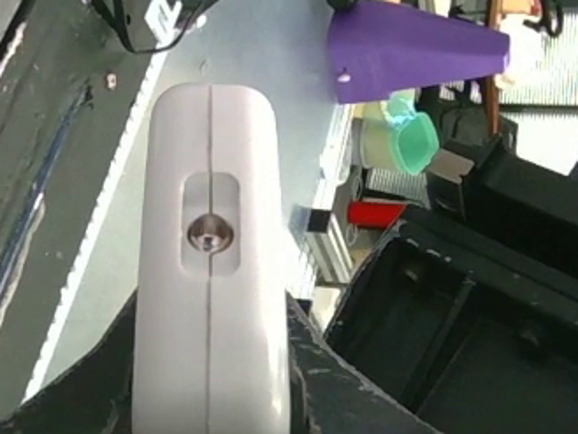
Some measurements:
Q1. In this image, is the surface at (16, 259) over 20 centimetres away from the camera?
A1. yes

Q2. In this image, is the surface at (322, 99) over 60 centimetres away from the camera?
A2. yes

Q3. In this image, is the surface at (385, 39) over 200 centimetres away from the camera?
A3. no

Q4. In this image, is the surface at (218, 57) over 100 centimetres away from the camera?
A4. no

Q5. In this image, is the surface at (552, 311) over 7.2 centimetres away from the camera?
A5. yes

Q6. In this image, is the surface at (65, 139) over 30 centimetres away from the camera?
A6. yes

